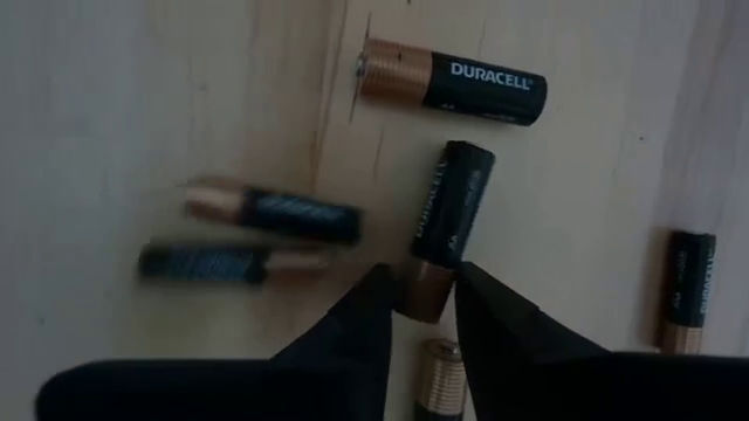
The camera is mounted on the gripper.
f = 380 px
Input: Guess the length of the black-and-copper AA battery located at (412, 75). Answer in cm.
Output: That's around 4.7 centimeters.
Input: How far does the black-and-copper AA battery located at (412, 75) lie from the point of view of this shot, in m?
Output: Somewhere near 0.089 meters.
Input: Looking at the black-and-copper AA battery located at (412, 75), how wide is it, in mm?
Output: Looks like 12 millimeters.
